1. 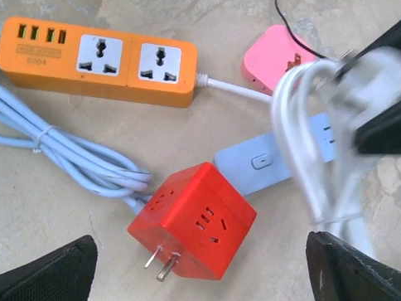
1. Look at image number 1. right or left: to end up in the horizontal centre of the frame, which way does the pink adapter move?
left
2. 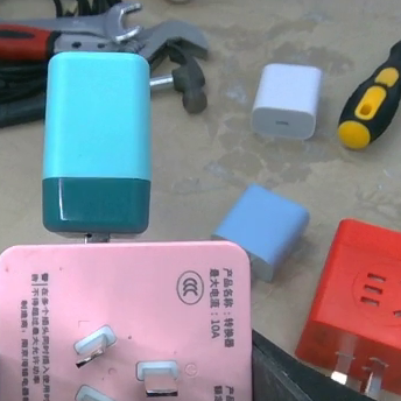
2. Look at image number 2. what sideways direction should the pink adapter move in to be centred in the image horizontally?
right
